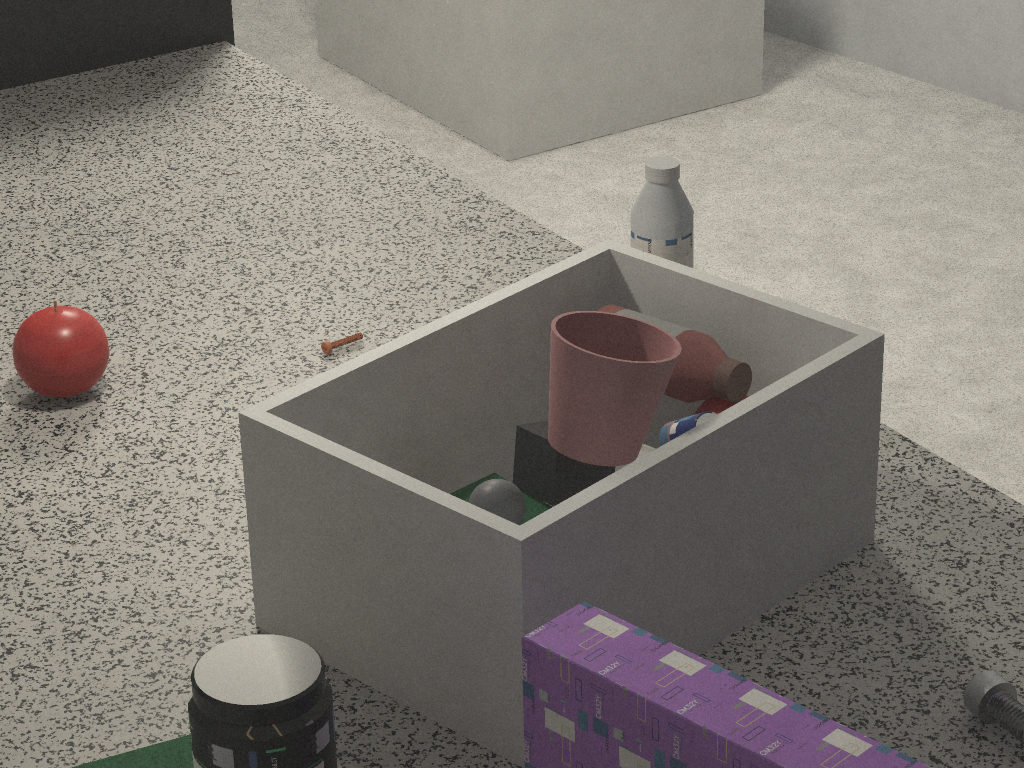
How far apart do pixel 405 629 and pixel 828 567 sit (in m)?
0.345

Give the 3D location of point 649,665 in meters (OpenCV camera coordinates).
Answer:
(0.076, 0.157, 1.372)

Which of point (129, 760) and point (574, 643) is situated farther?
point (129, 760)

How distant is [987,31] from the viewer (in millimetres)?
4620

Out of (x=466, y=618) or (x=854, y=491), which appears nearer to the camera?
(x=466, y=618)

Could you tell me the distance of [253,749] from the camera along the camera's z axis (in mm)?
1416

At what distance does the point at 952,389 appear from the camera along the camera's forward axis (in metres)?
3.623

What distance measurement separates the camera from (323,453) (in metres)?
1.615

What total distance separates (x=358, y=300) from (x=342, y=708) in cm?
64.5

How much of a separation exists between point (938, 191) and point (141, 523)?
8.731 feet

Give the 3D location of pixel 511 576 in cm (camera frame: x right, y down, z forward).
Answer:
(0.0, 11.9, 152.4)

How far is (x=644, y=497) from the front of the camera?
1590 millimetres

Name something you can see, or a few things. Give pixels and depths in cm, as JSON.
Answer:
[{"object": "bolt", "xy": [338, 343], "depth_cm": 213.0}, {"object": "cup", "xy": [603, 388], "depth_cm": 164.8}]

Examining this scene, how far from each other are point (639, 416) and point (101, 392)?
0.591m

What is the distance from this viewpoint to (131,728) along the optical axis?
163.4cm

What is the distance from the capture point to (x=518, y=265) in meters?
2.284

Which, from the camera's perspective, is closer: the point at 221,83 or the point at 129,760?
the point at 129,760

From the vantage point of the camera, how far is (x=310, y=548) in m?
1.663
